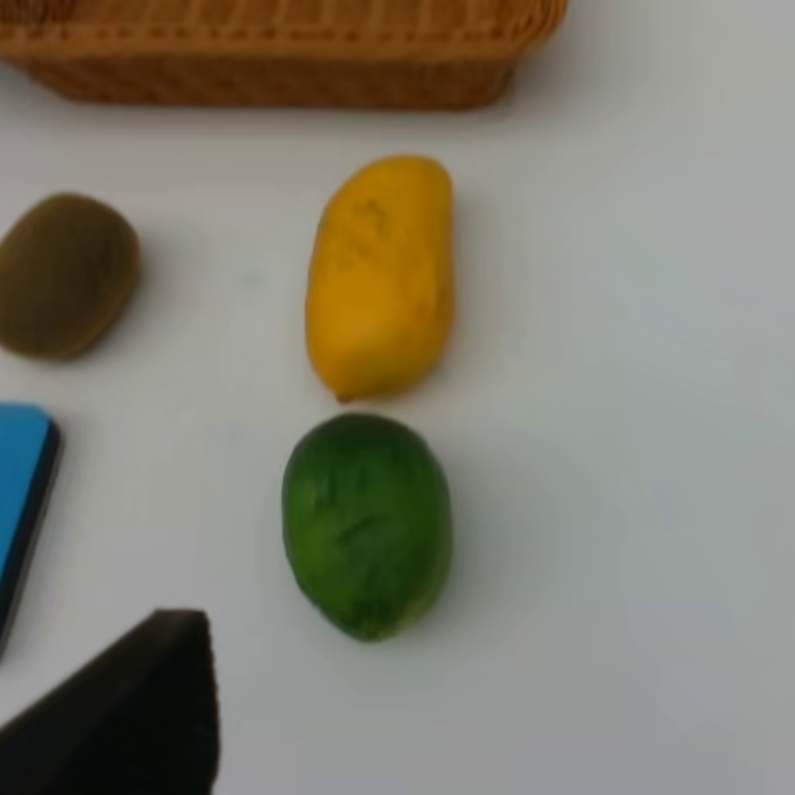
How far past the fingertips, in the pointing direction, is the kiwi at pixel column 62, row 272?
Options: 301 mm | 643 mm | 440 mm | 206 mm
301 mm
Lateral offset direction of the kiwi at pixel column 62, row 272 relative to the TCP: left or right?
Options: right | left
left
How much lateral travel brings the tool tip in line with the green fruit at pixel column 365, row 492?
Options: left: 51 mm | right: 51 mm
left: 51 mm
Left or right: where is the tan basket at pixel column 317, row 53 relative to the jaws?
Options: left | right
left
